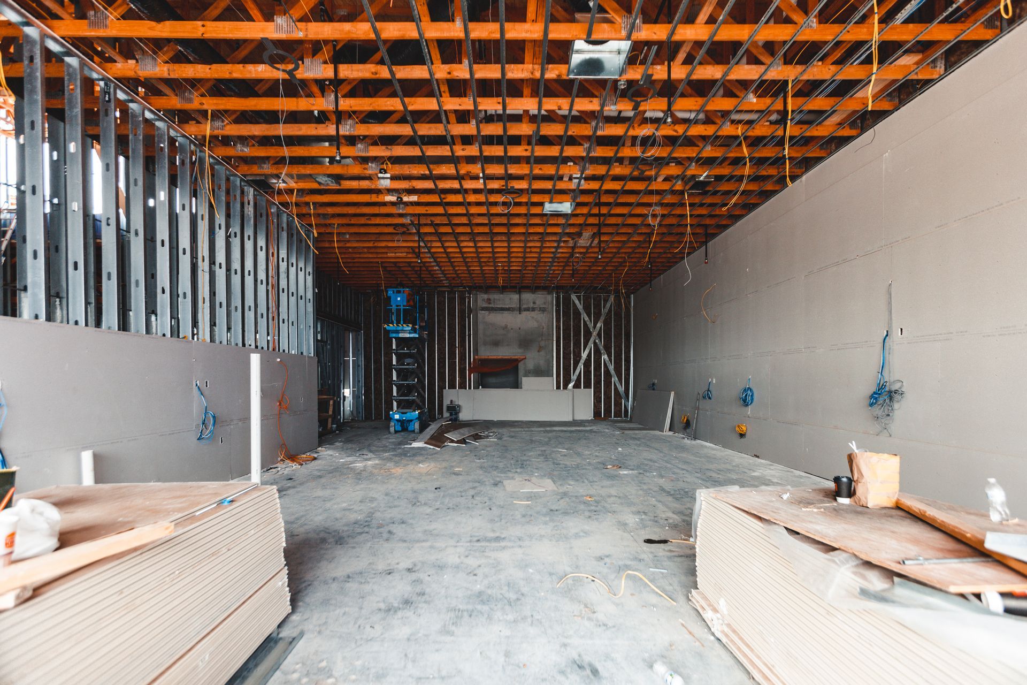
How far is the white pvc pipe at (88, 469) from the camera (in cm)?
337.1
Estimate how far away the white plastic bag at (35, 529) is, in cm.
124.5
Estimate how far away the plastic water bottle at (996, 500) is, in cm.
161.7
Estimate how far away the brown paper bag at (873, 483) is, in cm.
198.1
